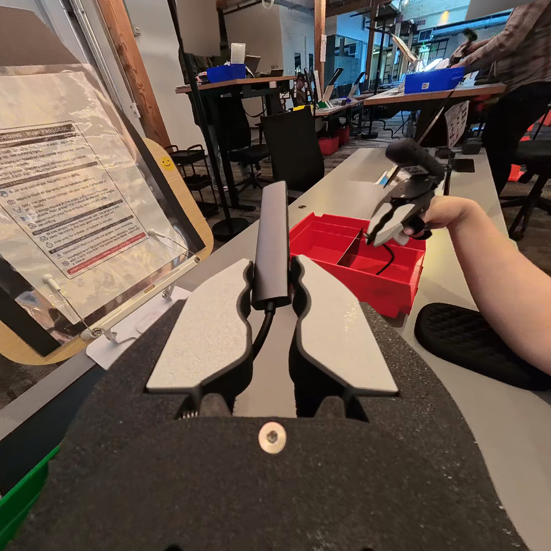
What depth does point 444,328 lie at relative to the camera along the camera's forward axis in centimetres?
40.8

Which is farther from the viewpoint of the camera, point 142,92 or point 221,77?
point 142,92

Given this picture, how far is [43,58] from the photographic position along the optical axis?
0.32m

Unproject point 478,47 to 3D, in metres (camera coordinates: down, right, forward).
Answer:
(-1.551, 1.381, 1.570)

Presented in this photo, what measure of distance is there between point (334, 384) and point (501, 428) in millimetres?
407

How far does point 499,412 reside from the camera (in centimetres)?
31.9

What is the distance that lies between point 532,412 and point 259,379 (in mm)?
383

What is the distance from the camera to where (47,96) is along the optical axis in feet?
0.97

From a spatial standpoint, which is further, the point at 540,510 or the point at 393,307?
the point at 393,307

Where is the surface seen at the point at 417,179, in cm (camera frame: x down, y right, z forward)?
(-17.4, 25.8, 41.9)

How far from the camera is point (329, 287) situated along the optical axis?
103 mm

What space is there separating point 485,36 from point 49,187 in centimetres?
592.2

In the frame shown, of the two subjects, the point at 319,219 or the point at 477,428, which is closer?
the point at 477,428

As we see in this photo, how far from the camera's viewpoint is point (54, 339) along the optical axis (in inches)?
11.66

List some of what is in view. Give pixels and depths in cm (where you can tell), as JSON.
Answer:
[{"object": "sign board", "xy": [74, 193], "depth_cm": 31.8}, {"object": "red bin", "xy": [387, 286], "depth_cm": 41.2}, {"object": "cable", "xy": [393, 257]}, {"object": "slim grey hub", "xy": [272, 238], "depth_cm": 15.0}]

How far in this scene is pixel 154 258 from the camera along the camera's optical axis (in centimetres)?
39.5

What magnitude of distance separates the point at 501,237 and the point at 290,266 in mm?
446

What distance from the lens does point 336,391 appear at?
6.4 centimetres
